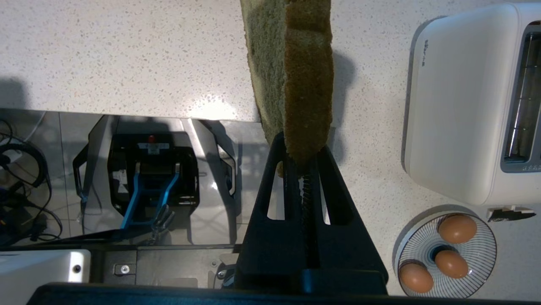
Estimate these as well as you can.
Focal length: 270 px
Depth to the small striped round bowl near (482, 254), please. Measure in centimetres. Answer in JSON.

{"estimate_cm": 47.0}

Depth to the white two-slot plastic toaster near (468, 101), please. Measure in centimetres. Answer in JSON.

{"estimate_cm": 29.7}

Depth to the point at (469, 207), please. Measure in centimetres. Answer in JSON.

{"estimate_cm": 46.6}

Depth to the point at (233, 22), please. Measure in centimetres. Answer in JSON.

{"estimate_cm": 36.9}

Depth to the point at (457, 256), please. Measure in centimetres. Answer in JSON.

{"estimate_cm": 45.0}

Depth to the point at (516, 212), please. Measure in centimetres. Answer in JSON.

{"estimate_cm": 31.7}

